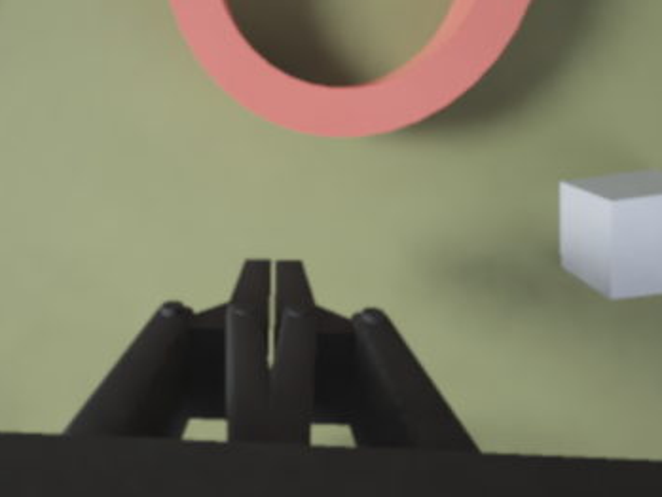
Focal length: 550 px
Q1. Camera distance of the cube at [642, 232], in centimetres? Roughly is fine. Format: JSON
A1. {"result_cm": 17}

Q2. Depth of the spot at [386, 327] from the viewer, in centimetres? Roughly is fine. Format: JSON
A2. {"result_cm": 11}

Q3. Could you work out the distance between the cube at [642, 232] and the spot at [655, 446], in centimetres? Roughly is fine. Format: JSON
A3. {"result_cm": 11}

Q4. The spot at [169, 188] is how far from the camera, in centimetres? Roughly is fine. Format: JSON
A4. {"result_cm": 19}

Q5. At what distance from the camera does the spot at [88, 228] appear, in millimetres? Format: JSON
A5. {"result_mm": 189}

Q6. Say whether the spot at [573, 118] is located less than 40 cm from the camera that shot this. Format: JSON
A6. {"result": true}

